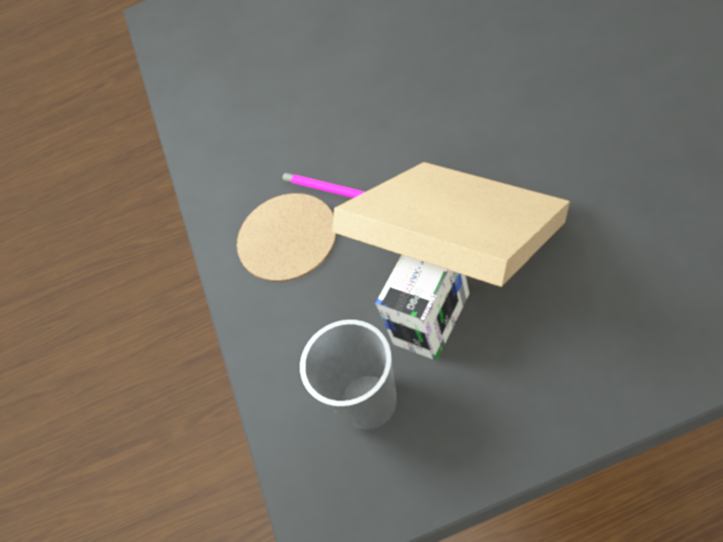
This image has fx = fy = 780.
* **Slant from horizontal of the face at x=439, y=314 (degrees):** 90
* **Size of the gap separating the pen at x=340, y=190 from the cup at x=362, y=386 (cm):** 17.3
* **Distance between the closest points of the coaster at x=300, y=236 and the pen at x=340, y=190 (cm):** 1.0
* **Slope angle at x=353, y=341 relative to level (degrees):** 82
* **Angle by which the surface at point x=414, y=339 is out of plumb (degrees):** 0
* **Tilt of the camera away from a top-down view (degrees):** 33
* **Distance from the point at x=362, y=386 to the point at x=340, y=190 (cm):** 20.4
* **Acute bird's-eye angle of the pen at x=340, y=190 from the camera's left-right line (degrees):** 25
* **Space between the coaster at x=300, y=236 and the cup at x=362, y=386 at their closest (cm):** 11.5
